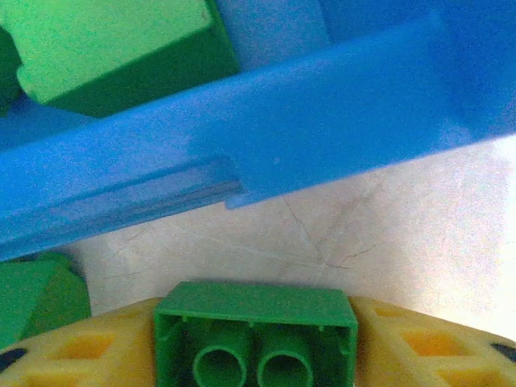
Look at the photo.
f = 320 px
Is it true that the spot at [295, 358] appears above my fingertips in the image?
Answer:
No.
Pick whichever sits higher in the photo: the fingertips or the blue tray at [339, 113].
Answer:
The blue tray at [339, 113] is higher in the photo.
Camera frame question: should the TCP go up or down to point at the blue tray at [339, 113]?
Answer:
Up in the wrist-cam view.
